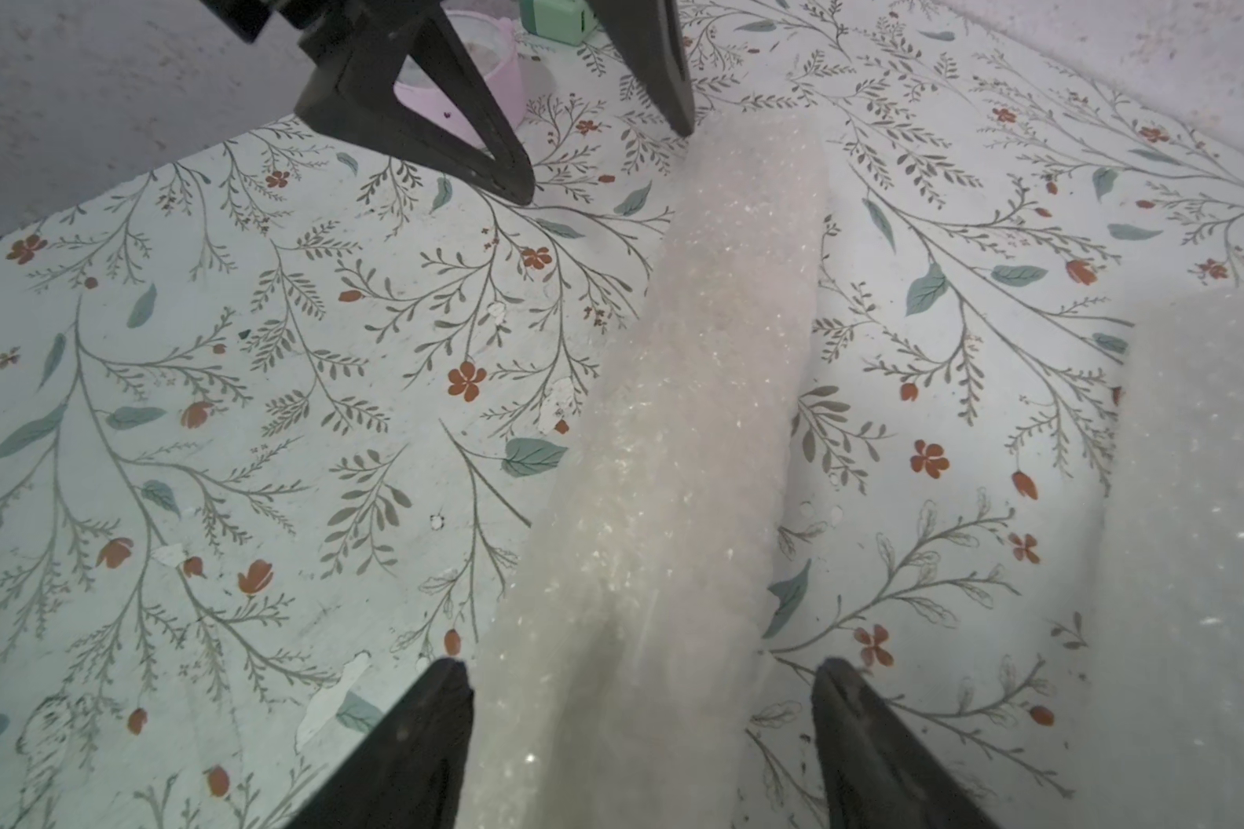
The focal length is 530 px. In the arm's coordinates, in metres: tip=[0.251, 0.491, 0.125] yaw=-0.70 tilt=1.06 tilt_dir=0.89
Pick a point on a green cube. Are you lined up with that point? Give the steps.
Green cube: at (555, 10)
Going straight down, the gripper lands at: (647, 714)
Offset right in the picture ≈ -0.065 m
Offset up in the picture ≈ 0.394 m
Picture right, in the arm's axes = (cos(yaw), sin(yaw)) = (cos(-0.70), sin(-0.70)) = (0.765, -0.644)
Picture up, in the arm's axes = (-sin(yaw), cos(yaw)) = (0.644, 0.765)
Move = offset right × picture right + offset up × picture up = -0.065 × (0.765, -0.644) + 0.394 × (0.644, 0.765) = (0.204, 0.343) m
New position = tip + move = (0.251, 0.491) + (0.204, 0.343) = (0.455, 0.834) m
Distance to move = √(0.204² + 0.343²) = 0.399 m
Lined up (within 0.02 m)? 0.399 ≥ 0.02, so no
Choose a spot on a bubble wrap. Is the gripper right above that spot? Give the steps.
Bubble wrap: at (618, 651)
Going straight down, the gripper lands at: (647, 714)
Offset right in the picture ≈ -0.007 m
Offset up in the picture ≈ 0.013 m
Picture right, in the arm's axes = (cos(yaw), sin(yaw)) = (cos(-0.70), sin(-0.70)) = (0.765, -0.644)
Picture up, in the arm's axes = (-sin(yaw), cos(yaw)) = (0.644, 0.765)
Move = offset right × picture right + offset up × picture up = -0.007 × (0.765, -0.644) + 0.013 × (0.644, 0.765) = (0.003, 0.014) m
New position = tip + move = (0.251, 0.491) + (0.003, 0.014) = (0.254, 0.505) m
Distance to move = √(0.003² + 0.014²) = 0.014 m
Lined up (within 0.02 m)? 0.014 < 0.02, so yes
